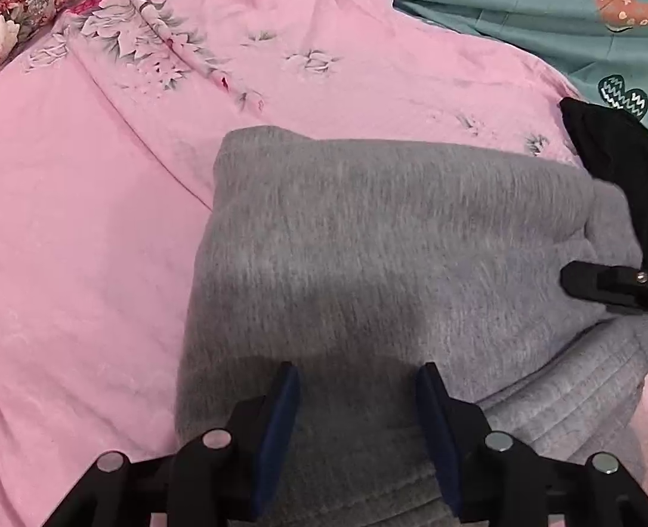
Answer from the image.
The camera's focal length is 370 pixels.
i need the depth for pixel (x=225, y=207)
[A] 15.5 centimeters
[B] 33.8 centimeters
[A]

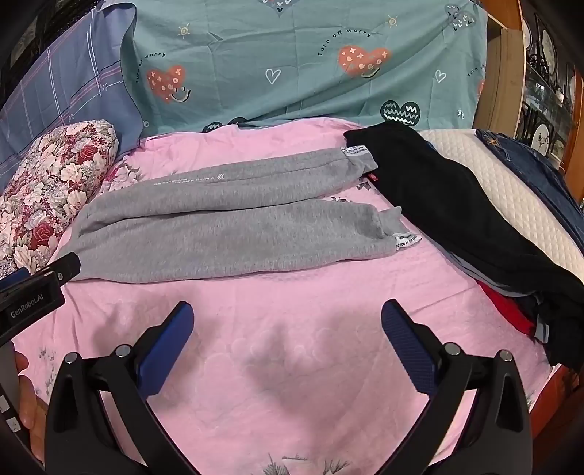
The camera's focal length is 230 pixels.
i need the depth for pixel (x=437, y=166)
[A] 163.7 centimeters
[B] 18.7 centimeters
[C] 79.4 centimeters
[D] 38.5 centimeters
[D]

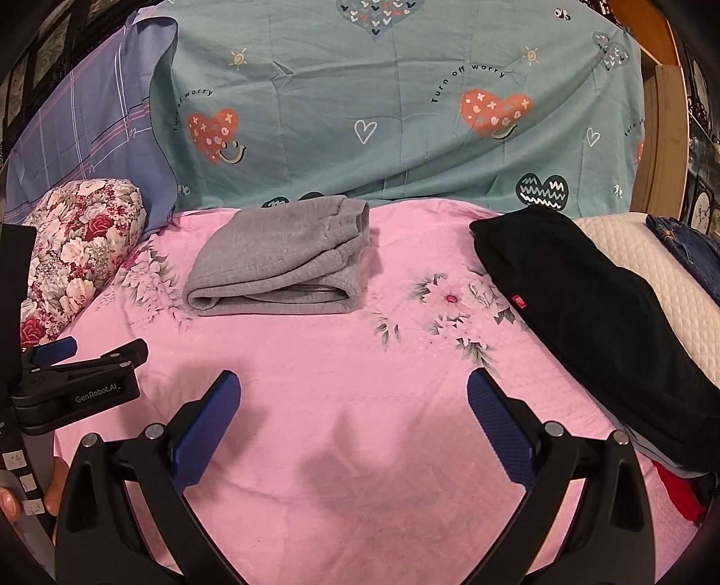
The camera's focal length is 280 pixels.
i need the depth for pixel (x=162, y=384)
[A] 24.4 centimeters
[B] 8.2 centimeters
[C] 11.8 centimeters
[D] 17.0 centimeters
[A]

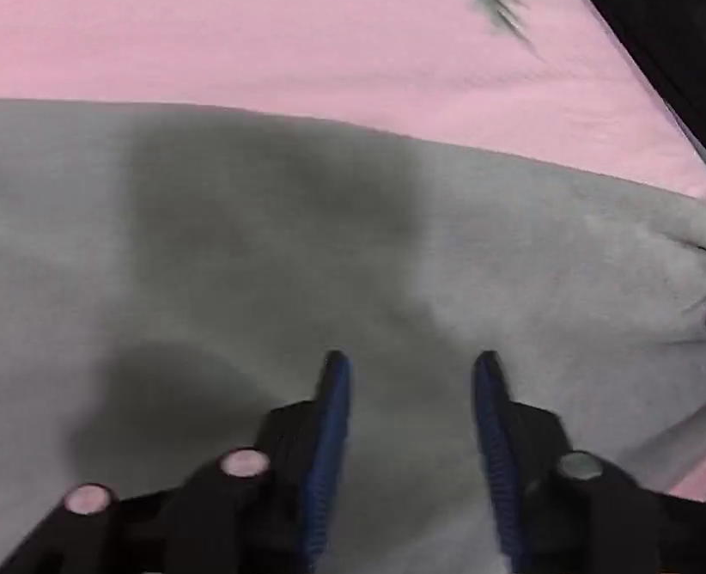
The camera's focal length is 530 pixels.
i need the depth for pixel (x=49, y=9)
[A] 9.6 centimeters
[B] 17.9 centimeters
[B]

